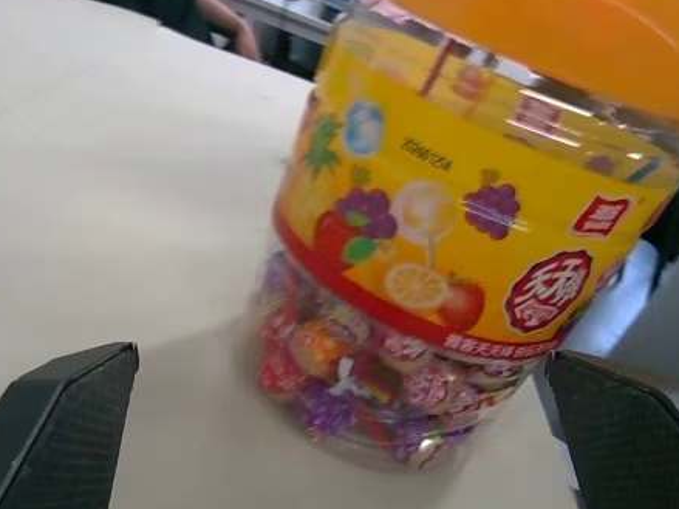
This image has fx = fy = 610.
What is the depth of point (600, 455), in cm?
8.5
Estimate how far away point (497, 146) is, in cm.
17.8
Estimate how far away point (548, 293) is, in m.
0.20
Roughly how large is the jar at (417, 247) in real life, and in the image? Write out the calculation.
Physical size ~ 12.4 cm
Edges: (279, 190), (582, 315)
Size in pixels = sqrt((582 - 279)**2 + (315 - 190)**2) = 328 px
